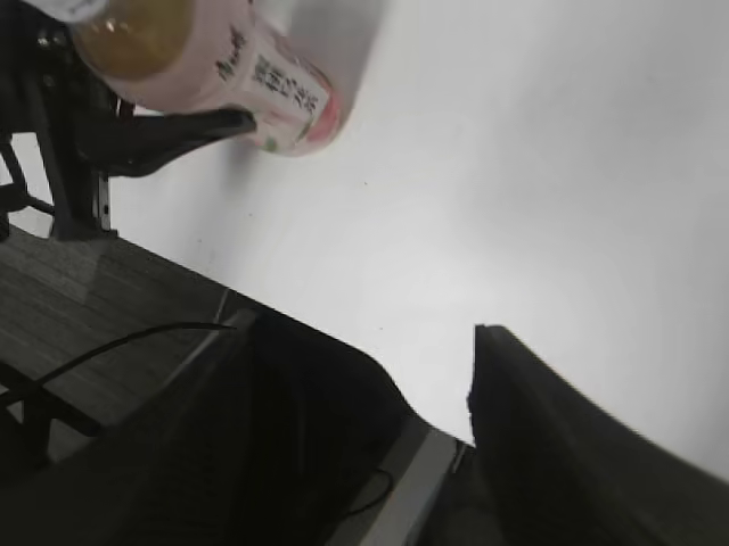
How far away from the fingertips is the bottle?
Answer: I'd put it at 136 mm.
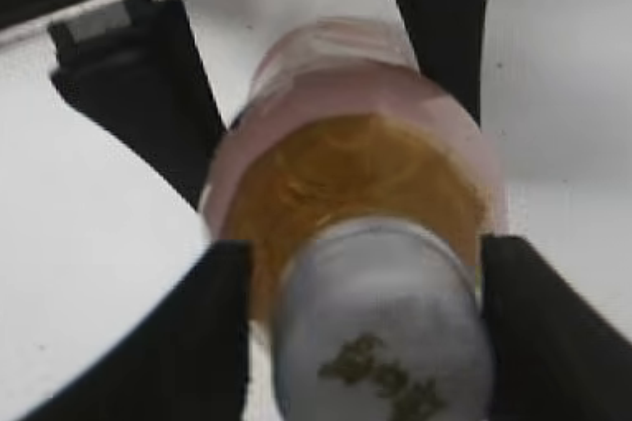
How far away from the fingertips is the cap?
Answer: I'd put it at 25 mm.
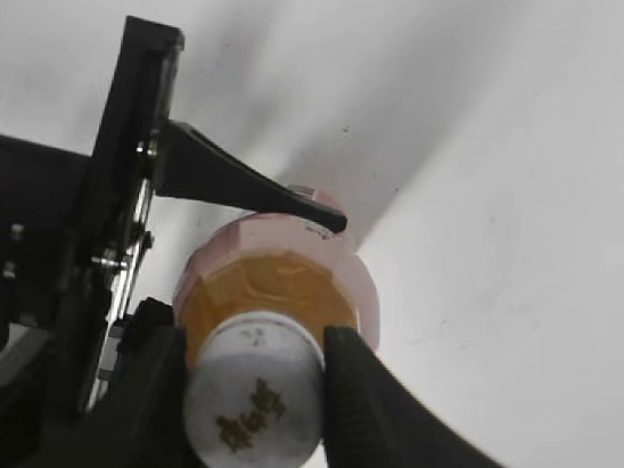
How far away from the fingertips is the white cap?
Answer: I'd put it at 16 mm.
